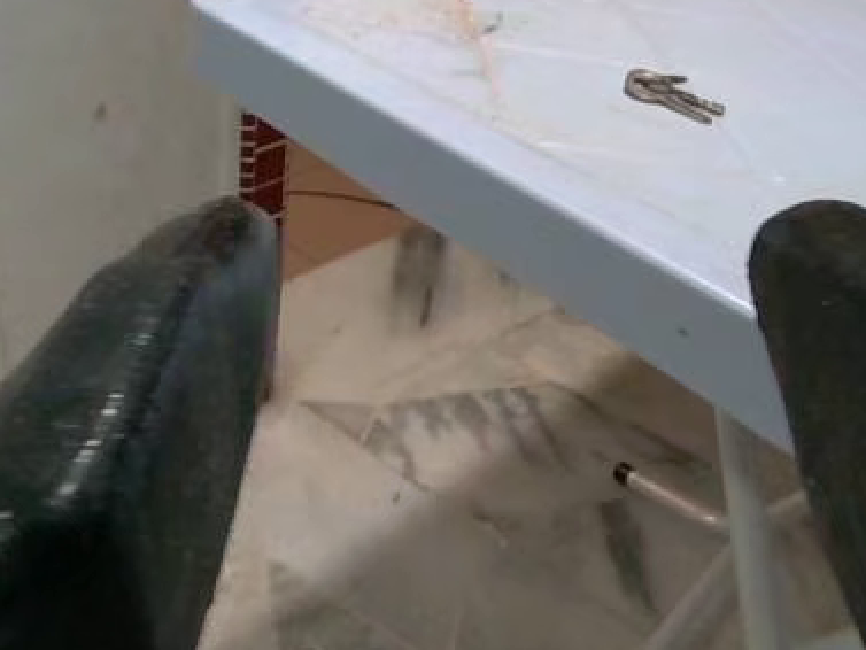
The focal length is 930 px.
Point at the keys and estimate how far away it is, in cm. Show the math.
Location: (671, 93)
Endpoints: (625, 77), (725, 111)
Apparent span = √((725 − 625)² + (111 − 77)²) = 106 px
Actual span ≈ 5.2 cm
Depth = focal length × actual span / apparent span = 930 × 5.2 / 106 = 45.6 cm
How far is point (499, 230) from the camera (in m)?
0.367
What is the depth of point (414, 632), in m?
0.941
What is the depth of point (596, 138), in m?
0.406
